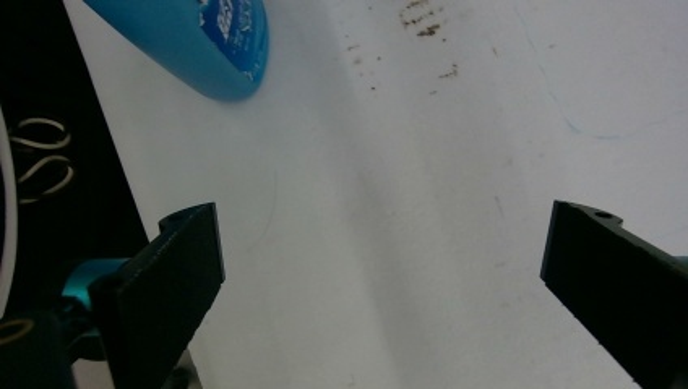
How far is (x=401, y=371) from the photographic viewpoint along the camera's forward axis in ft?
0.77

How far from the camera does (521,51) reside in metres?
0.24

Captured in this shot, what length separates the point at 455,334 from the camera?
233 millimetres

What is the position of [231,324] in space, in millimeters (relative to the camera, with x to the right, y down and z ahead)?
(-76, 89, 241)

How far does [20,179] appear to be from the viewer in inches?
13.20

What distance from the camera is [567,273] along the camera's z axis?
3.62 inches

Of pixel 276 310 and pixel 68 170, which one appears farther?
pixel 68 170

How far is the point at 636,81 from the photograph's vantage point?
0.23 meters

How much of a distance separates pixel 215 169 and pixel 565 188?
0.24m

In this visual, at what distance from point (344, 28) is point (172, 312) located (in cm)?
22.6

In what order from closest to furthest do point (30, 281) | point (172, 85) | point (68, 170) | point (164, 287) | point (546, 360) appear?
point (164, 287), point (546, 360), point (172, 85), point (30, 281), point (68, 170)

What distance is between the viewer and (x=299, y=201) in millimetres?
242

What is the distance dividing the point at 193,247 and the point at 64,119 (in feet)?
1.25

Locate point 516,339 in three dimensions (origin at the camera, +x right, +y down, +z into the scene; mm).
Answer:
(115, 96, 231)

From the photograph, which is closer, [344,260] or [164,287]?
[164,287]

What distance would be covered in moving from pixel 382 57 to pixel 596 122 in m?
0.15

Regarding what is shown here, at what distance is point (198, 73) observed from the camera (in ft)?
0.62

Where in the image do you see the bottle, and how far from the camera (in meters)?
[200,42], 0.167 meters
